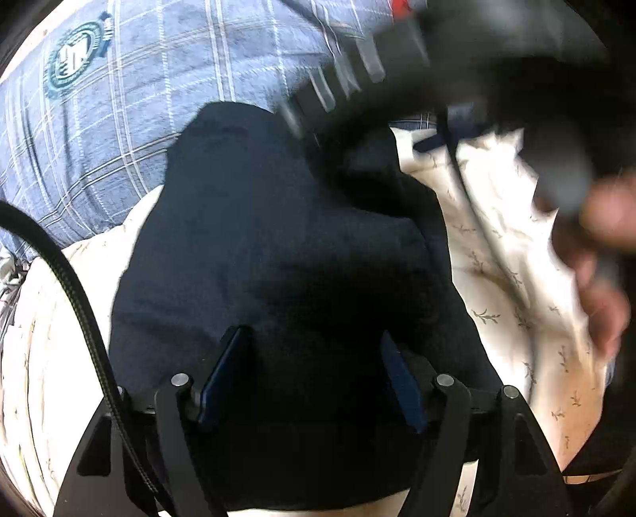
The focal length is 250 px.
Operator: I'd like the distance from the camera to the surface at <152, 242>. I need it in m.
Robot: 0.146m
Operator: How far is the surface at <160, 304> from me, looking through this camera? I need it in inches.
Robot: 4.9in
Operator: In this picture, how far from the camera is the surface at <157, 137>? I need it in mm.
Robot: 246mm
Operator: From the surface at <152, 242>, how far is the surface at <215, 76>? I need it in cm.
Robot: 24.4cm
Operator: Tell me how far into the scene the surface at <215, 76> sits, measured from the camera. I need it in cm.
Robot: 22.8cm
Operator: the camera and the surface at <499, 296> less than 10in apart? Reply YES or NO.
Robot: YES
